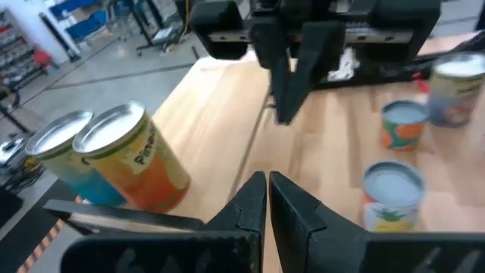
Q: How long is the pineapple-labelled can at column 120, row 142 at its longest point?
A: 0.12m
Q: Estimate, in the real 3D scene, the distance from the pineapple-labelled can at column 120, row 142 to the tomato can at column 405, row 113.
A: 0.40m
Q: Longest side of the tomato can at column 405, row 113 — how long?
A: 0.08m
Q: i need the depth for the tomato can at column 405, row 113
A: 0.39m
